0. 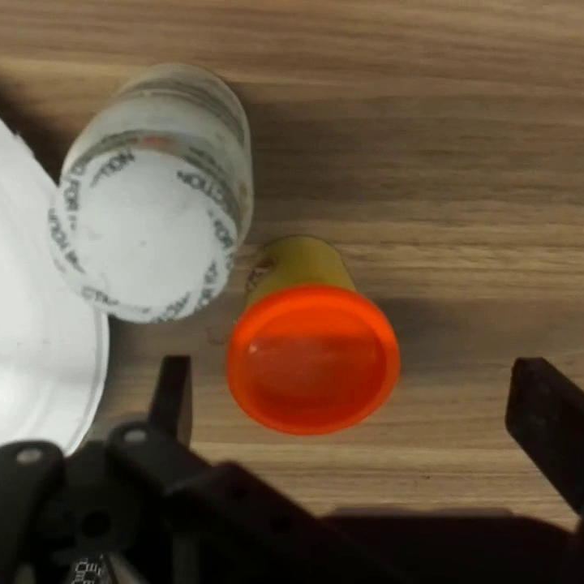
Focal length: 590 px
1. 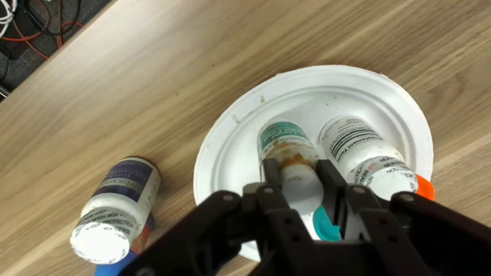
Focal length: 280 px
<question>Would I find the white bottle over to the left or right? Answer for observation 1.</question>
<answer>left</answer>
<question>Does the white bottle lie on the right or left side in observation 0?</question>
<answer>left</answer>
